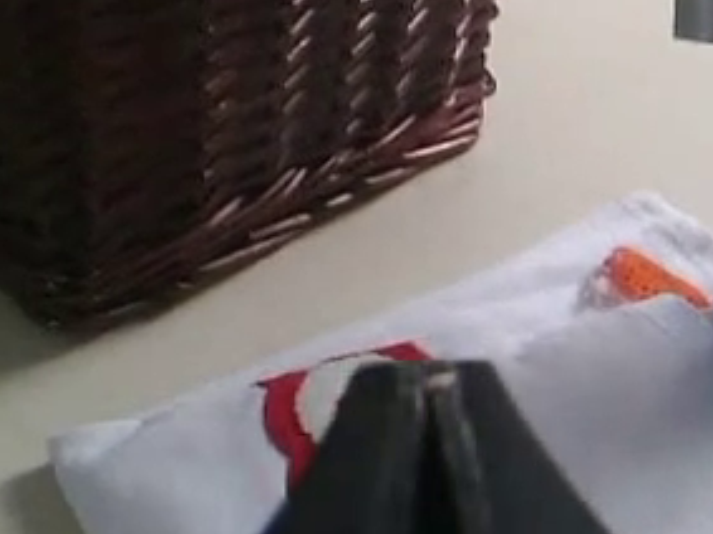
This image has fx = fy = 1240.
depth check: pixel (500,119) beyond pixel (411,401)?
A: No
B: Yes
B: Yes

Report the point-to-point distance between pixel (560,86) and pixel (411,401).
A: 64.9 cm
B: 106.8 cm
A: 64.9 cm

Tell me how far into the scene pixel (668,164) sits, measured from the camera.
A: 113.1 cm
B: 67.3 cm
B: 67.3 cm

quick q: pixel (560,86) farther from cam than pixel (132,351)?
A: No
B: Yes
B: Yes

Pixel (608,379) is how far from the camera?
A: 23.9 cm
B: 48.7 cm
B: 48.7 cm

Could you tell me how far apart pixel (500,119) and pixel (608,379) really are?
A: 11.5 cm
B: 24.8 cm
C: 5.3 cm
B: 24.8 cm

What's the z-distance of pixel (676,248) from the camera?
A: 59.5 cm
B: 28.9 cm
A: 59.5 cm

